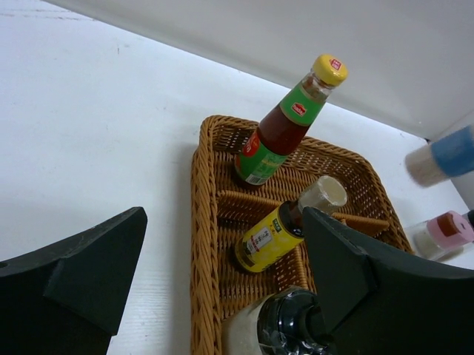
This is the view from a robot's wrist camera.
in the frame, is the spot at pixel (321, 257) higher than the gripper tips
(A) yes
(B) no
(B) no
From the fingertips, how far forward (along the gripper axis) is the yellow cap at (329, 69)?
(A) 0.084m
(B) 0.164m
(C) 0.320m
(B) 0.164m
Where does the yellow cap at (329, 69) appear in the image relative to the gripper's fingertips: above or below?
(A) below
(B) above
(B) above
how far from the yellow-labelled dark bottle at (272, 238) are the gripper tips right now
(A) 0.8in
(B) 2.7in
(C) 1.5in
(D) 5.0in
(D) 5.0in
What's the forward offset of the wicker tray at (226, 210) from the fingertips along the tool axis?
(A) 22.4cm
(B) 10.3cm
(B) 10.3cm
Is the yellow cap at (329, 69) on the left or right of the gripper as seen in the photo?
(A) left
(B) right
(B) right
